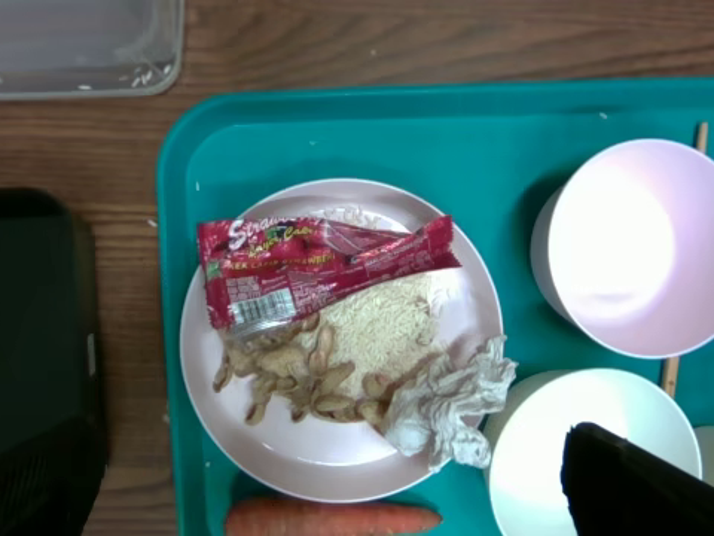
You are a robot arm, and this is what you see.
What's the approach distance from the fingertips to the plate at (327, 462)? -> 0.138 meters.
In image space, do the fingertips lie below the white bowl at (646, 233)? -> Yes.
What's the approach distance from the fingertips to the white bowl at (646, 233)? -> 0.213 meters.
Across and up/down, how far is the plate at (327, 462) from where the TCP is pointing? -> 0.003 meters to the left, then 0.159 meters down.
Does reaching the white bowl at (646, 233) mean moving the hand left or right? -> Right.
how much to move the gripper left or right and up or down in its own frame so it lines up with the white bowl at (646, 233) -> 0.198 meters to the right, then 0.041 meters down.
